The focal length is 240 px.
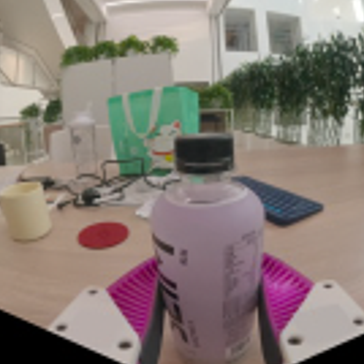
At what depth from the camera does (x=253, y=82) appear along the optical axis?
162.63 inches

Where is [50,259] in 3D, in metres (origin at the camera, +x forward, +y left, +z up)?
(0.299, 0.199, -0.118)

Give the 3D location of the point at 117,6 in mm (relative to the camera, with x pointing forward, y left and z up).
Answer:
(5877, 2274, 5507)

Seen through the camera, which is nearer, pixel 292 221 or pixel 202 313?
pixel 202 313

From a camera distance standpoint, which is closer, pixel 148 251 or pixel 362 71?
pixel 148 251

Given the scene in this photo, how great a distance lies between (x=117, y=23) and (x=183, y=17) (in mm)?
2095

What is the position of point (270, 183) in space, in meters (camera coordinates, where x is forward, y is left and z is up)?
(0.592, -0.230, -0.006)

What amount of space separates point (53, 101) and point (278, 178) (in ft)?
11.43

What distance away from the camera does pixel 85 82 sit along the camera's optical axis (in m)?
2.80

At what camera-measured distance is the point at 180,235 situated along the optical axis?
94mm

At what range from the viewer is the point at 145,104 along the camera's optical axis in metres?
0.67

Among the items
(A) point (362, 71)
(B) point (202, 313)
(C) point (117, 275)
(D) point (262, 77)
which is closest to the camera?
(B) point (202, 313)

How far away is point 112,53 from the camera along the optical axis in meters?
2.84

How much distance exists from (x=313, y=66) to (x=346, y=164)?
2504mm

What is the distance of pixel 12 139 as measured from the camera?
13.227 ft

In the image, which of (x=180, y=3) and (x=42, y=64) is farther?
(x=180, y=3)

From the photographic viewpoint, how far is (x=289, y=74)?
3068 millimetres

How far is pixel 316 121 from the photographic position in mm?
2806

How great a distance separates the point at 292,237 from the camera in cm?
32.3

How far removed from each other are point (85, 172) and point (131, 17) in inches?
293.82

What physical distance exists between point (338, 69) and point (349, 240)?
278.4 centimetres

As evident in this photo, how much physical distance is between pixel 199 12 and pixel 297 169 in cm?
744.6

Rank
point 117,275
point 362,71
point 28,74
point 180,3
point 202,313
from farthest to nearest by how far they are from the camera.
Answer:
point 180,3 → point 28,74 → point 362,71 → point 117,275 → point 202,313
